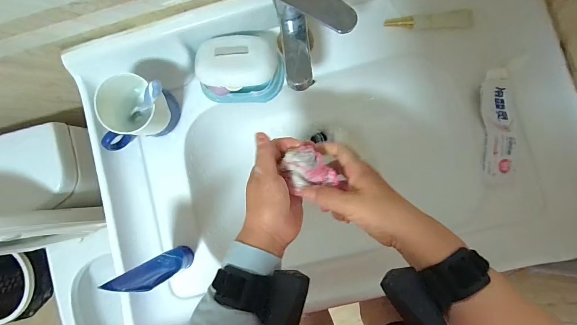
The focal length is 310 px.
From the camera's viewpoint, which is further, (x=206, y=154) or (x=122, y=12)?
(x=206, y=154)

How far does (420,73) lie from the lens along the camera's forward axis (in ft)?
1.67

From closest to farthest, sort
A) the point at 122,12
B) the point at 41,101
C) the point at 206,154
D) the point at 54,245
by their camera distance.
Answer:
the point at 122,12, the point at 206,154, the point at 41,101, the point at 54,245

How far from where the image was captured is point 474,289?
28.3 centimetres

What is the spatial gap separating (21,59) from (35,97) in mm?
166

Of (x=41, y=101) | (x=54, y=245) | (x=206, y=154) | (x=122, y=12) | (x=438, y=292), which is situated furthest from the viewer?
(x=54, y=245)

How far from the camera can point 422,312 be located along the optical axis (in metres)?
0.29

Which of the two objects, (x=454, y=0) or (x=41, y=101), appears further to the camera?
(x=41, y=101)

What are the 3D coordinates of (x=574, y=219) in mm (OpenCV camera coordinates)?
(406, 81, 441)

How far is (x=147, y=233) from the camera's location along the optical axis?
1.650 ft

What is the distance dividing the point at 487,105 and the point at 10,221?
0.93 m

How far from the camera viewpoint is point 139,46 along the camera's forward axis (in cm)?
50.0

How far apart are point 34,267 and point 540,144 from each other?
4.779ft

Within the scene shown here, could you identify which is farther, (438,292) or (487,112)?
(487,112)

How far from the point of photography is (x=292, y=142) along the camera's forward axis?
0.39 meters

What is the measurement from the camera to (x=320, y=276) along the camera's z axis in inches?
19.74

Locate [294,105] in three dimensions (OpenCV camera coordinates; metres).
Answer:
(0.012, -0.111, 0.603)

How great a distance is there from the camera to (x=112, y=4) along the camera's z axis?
41.3 centimetres

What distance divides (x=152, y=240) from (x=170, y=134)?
17.6cm

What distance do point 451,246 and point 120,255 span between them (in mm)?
451

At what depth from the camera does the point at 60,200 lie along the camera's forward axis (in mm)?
609

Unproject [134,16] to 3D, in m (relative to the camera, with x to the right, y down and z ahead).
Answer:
(-0.220, -0.209, 0.443)

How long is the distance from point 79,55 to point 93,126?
11.0 centimetres
